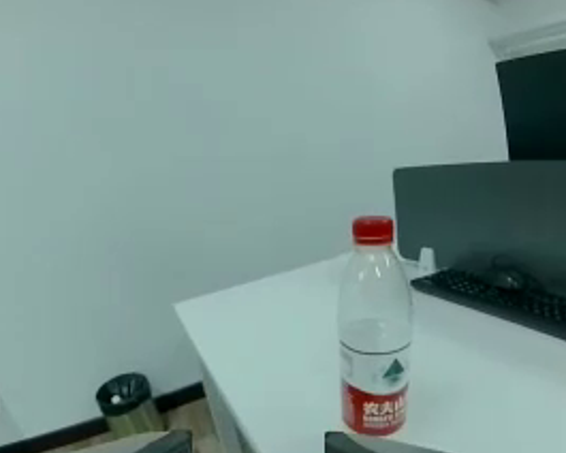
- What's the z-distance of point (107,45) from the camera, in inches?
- About 48.4 inches.
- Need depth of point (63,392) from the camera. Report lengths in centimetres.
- About 117.0 centimetres.
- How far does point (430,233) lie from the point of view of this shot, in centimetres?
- About 75.2 centimetres.
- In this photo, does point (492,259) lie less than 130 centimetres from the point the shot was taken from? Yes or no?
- Yes.
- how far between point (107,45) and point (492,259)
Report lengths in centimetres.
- About 157.6 centimetres.
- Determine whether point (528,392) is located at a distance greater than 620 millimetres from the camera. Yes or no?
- No.
